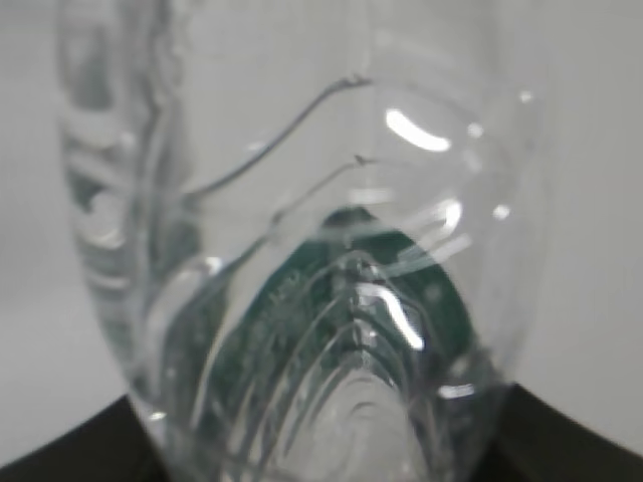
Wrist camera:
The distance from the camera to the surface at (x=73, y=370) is 25.9 centimetres.
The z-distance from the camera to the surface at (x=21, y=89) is 20.8 centimetres.
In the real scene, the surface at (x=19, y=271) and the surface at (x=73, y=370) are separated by 6.6 centimetres, point to point.
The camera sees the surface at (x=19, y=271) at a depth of 22.2 centimetres.
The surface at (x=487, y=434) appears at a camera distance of 6.9 centimetres.
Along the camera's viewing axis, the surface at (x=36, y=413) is 24.3 centimetres out.
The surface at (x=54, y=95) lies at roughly 22.4 centimetres from the camera.
